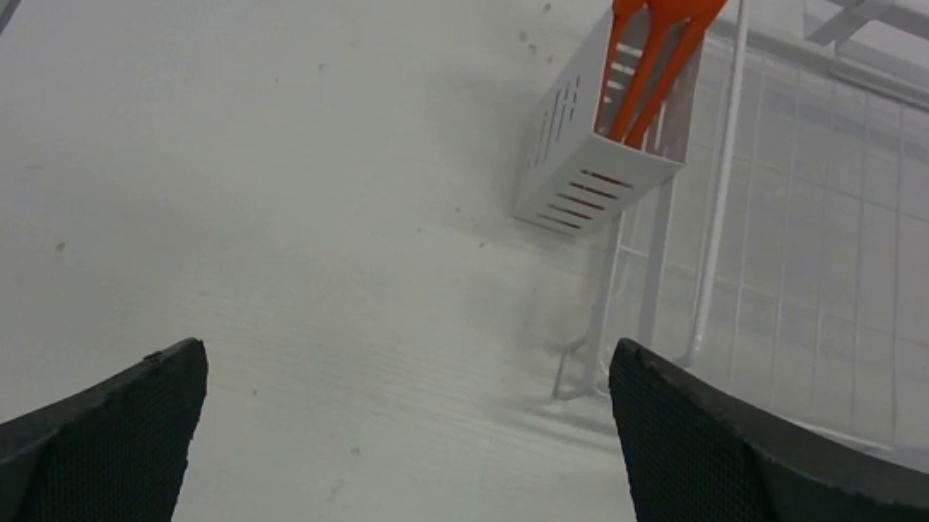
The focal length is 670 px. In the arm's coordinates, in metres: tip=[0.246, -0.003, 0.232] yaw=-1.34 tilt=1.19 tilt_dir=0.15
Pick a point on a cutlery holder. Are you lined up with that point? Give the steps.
Cutlery holder: pixel (580, 177)
Spot straight below the gripper: (336, 461)
Error right in the picture: about 0.112 m
Error up in the picture: about 0.136 m
Picture right, in the arm's axes = (cos(yaw), sin(yaw)) = (cos(-1.34), sin(-1.34)) = (0.229, -0.973)
Picture up, in the arm's axes = (-sin(yaw), cos(yaw)) = (0.973, 0.229)
Move = error right * picture right + error up * picture up = 0.112 * (0.229, -0.973) + 0.136 * (0.973, 0.229) = (0.158, -0.078) m
Target = tip + move = (0.246, -0.003) + (0.158, -0.078) = (0.404, -0.081) m
Length of the move = sqrt(0.158^2 + (-0.078)^2) = 0.176 m
Lined up (within 0.02 m)? 0.176 >= 0.02, so no
